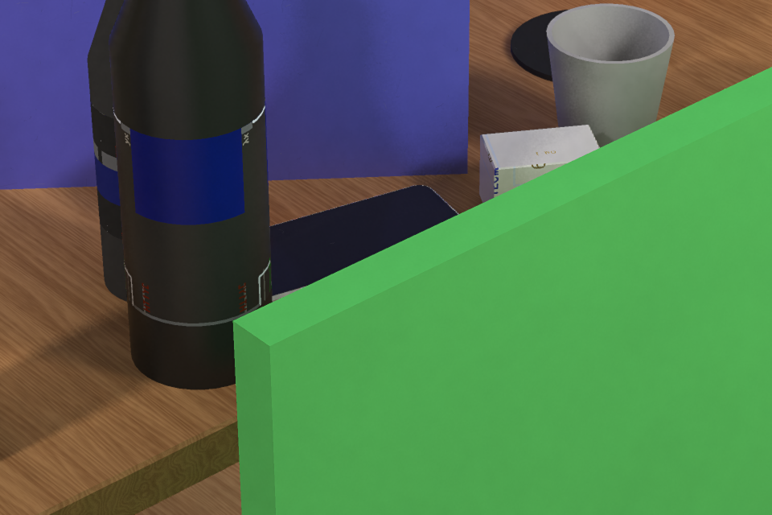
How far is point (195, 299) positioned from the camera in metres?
1.328

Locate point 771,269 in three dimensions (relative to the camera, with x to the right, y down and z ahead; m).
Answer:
(0.156, 0.005, 1.058)

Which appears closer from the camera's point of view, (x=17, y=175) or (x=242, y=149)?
(x=242, y=149)

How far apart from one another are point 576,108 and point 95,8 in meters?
0.283

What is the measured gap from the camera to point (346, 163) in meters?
1.532

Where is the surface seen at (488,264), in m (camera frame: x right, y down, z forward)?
(0.037, 0.002, 0.935)

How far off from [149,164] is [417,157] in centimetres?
27.7

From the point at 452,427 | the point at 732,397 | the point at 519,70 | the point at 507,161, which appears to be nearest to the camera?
the point at 452,427

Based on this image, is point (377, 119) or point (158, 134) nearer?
point (158, 134)

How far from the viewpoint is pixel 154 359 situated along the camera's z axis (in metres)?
1.357

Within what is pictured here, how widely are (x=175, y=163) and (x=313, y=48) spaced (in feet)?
0.739

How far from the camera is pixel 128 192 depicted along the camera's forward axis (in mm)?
1313

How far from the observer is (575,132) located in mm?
1498

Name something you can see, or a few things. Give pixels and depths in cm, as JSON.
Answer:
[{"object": "cup", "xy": [609, 67], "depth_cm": 148.8}]

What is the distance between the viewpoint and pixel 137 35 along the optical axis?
1262 millimetres

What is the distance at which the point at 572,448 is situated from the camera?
40.04 inches

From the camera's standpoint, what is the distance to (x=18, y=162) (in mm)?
1519

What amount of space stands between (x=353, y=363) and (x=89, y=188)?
0.646 meters
